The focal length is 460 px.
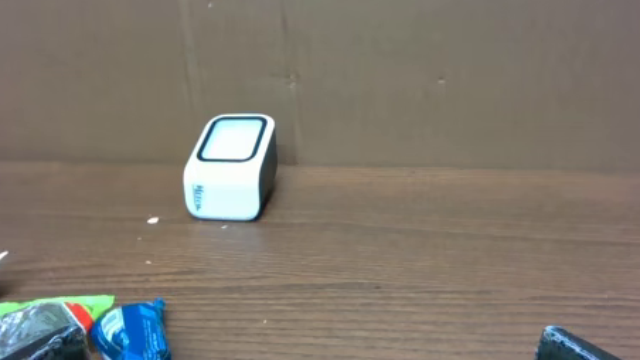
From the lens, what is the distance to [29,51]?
0.68 m

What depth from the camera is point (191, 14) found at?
61.3cm

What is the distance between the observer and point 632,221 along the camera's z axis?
1.572 ft

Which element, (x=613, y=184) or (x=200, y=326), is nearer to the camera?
(x=200, y=326)

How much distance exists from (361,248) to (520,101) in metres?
0.29

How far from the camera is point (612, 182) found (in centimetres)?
56.3

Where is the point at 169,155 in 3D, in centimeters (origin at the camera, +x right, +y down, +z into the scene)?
(-23.4, -3.8, 70.6)

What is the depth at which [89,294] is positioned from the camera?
16.44 inches

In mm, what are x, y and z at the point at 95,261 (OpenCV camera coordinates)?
(-232, 84, 467)

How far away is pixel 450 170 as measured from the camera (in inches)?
24.43

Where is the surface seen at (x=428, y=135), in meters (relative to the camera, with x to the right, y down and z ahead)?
(0.144, -0.060, 0.619)

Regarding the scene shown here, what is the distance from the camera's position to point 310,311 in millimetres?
383

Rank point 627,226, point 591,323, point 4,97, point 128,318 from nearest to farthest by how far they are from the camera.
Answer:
1. point 128,318
2. point 591,323
3. point 627,226
4. point 4,97

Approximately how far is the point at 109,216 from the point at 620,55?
63.7 centimetres

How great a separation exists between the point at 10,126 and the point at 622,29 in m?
0.89

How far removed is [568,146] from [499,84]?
122mm

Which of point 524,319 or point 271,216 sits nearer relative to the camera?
point 524,319

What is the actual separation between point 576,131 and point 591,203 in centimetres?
10.8

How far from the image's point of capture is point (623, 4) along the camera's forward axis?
51.8cm

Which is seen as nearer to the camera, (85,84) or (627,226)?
(627,226)

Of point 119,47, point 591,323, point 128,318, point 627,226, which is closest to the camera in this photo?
point 128,318

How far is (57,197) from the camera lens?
613mm

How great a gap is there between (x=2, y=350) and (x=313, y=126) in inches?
17.40
